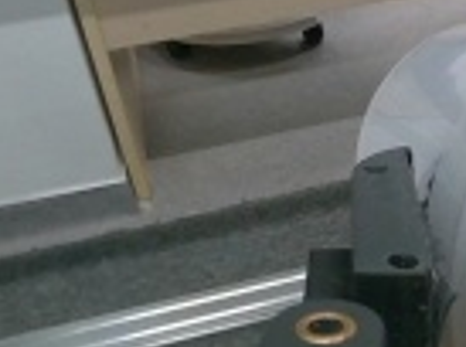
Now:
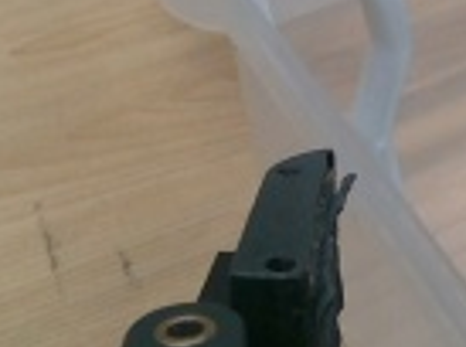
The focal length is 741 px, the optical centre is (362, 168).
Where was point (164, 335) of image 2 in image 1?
on the gripper
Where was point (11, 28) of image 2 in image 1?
out of view
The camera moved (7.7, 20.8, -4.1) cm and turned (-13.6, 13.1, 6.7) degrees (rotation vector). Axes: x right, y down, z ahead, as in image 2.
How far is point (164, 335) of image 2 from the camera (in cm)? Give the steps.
In image 1: it moves with the camera, so can't triangulate
Depth by eye ≈ 7.0 cm
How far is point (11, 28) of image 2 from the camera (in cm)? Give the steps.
In image 1: out of view, so can't triangulate
Depth by eye ≈ 30.7 cm
